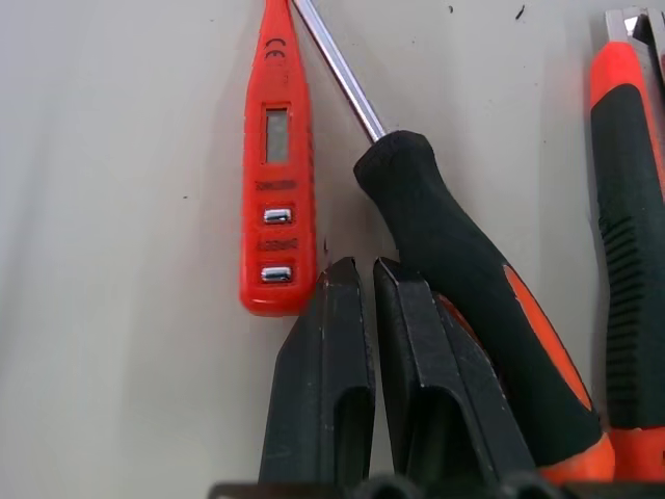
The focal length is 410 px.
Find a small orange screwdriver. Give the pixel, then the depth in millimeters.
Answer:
(275, 167), 95 millimeters

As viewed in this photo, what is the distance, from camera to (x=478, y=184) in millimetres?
109

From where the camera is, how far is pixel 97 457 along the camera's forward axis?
3.48 inches

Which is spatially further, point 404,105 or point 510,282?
point 404,105

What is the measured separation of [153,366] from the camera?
0.094 metres

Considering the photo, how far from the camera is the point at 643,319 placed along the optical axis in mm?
89

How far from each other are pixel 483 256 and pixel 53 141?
0.373ft

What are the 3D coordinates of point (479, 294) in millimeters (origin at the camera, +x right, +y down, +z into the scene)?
(30, 9, 83)

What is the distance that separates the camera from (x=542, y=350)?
7.7 centimetres

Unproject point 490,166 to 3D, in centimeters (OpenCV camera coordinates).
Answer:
(4.3, -2.3, 11.0)

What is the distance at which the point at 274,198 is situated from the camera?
0.306 feet

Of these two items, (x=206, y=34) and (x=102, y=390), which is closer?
(x=102, y=390)

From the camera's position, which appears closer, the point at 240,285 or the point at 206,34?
the point at 240,285

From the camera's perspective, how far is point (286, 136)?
0.098m

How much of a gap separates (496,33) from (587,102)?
0.034 m

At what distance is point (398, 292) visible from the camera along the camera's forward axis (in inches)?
3.09

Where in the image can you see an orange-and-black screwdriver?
(468, 282)

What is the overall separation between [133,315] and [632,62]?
5.75 inches

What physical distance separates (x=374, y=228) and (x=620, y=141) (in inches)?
2.61
